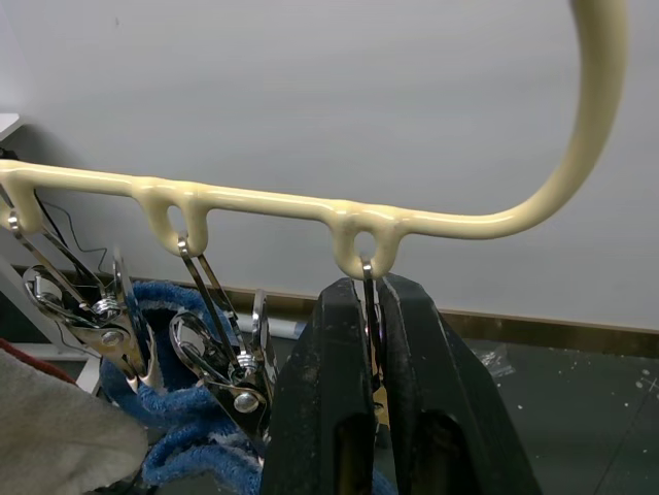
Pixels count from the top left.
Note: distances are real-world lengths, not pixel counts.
- If I drew a straight line from the point at x=61, y=140 to the point at x=359, y=337, how long would it be?
- 39.8 in
- Tell me how far into the scene the point at x=61, y=140 sits, measured from the camera.
- 33.9 in
- I want to know how far the point at x=34, y=118 is from the camera.
- 32.8 in
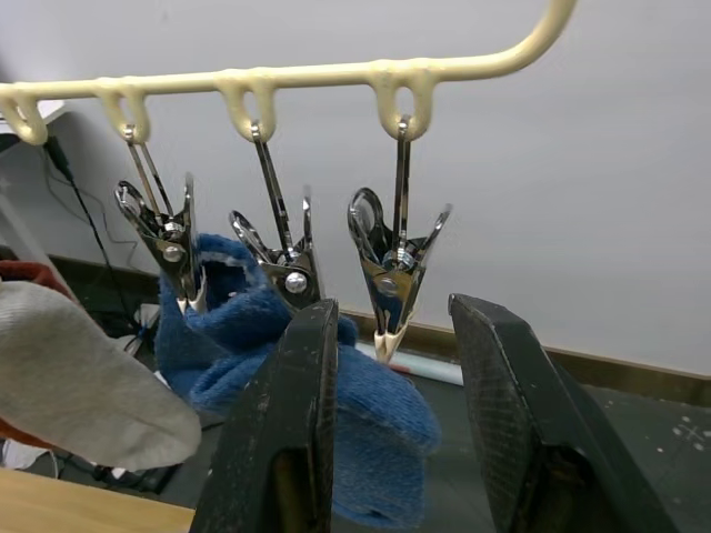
- If I drew a straight line from the light grey sock at x=79, y=382 to the point at x=481, y=309, how long would it be?
- 8.5 in
- Tell me how far into the scene the point at x=107, y=415 sits, measured from the camera.
- 9.2 in
- I want to know how far the light grey sock at x=79, y=382 is from the camera.
- 8.6 in
